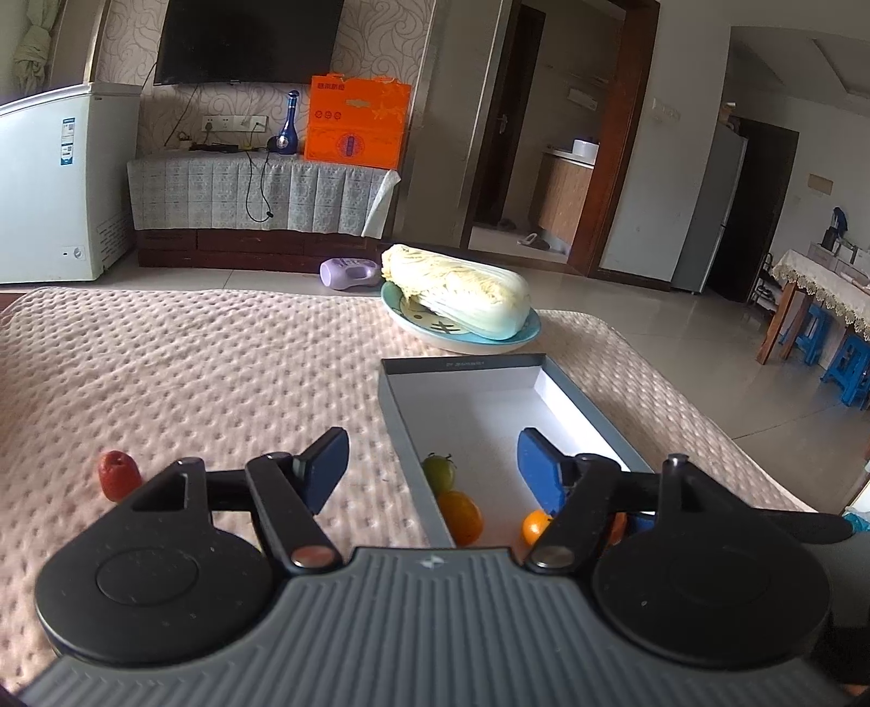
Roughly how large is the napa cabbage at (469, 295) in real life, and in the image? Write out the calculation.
Real size ≈ 19.9 cm
Edges: (381, 268), (528, 314)
Size in the image = √((528 - 381)² + (314 - 268)²) = 154 px
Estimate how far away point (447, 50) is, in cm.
170.1
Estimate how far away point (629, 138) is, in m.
2.143
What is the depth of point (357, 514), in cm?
25.0
